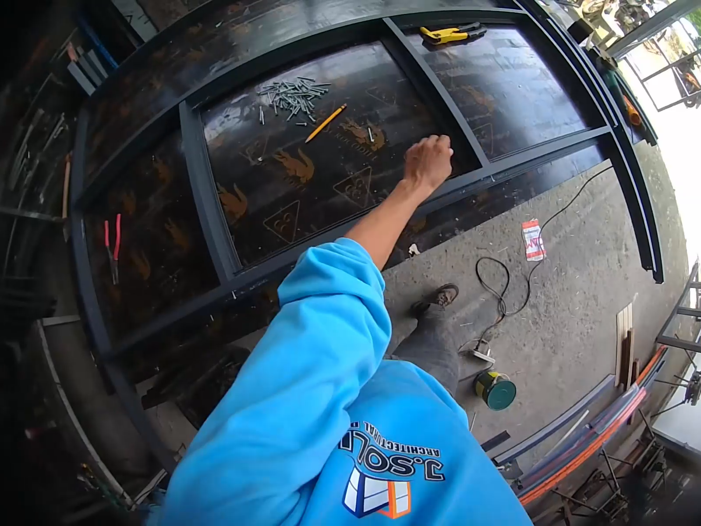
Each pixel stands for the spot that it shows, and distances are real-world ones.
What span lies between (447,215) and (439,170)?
0.151 m

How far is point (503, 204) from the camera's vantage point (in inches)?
21.01

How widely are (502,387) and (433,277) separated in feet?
2.144

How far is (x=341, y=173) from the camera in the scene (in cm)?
54.9

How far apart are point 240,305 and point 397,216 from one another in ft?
1.312

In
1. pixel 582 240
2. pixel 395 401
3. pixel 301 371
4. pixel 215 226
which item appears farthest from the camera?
pixel 582 240

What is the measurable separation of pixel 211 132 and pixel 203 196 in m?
0.189

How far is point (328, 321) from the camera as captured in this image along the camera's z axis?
21.8cm

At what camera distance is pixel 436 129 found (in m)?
0.539

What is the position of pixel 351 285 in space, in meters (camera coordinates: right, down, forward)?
(0.001, 0.020, 0.246)

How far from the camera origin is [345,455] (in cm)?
15.8

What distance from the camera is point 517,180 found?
1.733 feet

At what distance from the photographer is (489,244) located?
125.8cm

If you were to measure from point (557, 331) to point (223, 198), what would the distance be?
1.753 m

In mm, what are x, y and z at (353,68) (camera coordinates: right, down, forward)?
(-6, -485, 544)

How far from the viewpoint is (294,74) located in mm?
549

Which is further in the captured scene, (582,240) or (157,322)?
(582,240)

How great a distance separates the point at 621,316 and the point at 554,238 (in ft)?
3.091

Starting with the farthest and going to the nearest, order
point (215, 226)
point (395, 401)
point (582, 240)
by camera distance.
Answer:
point (582, 240) > point (215, 226) > point (395, 401)

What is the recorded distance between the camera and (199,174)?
52.6 centimetres

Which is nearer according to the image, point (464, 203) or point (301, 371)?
point (301, 371)

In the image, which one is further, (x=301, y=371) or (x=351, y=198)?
(x=351, y=198)

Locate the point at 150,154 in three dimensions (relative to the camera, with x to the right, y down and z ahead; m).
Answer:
(-0.586, -0.302, 0.569)
